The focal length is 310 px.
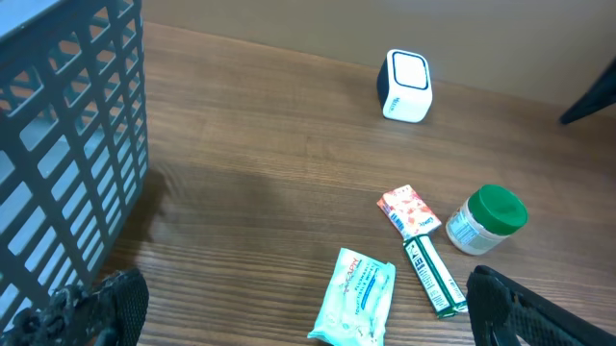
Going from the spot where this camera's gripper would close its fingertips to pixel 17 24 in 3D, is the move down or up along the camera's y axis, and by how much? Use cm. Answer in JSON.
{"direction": "up", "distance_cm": 8.9}

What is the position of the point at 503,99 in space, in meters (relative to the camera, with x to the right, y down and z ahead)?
(0.486, -0.187, 0.775)

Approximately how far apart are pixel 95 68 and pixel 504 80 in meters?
0.85

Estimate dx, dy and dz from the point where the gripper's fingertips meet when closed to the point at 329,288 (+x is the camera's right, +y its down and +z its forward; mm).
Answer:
(22, 88, 236)

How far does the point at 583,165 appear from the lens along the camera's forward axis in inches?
25.96

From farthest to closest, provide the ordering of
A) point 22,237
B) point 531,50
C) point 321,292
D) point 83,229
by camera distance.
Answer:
point 531,50
point 321,292
point 83,229
point 22,237

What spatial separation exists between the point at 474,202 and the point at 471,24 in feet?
1.53

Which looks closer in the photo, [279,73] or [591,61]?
[279,73]

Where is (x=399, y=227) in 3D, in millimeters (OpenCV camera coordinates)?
(122, 72, 423)

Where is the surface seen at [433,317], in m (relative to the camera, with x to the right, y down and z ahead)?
(0.146, 0.169, 0.365)

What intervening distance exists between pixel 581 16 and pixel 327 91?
55.9 cm

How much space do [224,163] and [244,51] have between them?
12.77 inches

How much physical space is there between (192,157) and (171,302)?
202mm

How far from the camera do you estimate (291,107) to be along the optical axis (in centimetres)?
56.7

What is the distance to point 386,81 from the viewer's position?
1.978 feet

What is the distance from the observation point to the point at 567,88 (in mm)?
779

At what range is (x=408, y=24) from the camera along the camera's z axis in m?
0.66

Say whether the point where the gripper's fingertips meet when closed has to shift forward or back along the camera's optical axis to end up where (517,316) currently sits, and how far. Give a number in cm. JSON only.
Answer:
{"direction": "back", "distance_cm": 2.3}

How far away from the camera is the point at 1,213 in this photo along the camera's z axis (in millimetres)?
163

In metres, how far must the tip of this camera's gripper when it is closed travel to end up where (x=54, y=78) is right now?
0.17

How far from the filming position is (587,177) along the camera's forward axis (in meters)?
0.63

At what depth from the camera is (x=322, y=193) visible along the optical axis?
451 millimetres

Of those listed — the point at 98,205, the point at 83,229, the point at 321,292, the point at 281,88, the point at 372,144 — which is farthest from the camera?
the point at 281,88

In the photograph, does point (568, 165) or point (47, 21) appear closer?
point (47, 21)

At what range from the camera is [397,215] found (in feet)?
1.40

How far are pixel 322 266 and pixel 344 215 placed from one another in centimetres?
8.5

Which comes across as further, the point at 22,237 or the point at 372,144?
the point at 372,144
